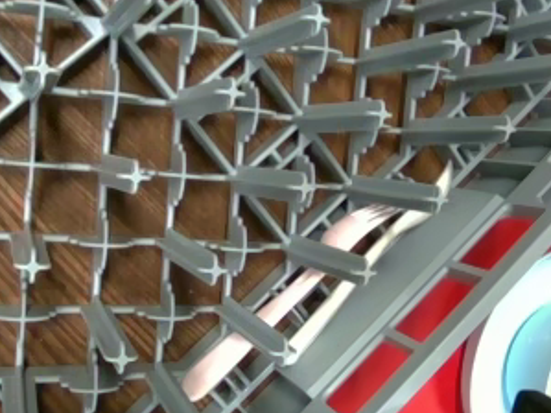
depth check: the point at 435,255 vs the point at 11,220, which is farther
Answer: the point at 435,255
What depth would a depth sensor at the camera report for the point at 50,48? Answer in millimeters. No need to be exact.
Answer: 292 millimetres
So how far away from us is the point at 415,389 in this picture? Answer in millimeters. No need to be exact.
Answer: 290 millimetres
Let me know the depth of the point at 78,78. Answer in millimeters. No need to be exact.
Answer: 299 millimetres
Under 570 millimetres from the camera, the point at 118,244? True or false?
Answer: true
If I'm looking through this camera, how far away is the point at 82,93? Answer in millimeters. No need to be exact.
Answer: 291 millimetres
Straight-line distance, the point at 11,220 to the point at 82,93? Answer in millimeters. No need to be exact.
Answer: 74 millimetres
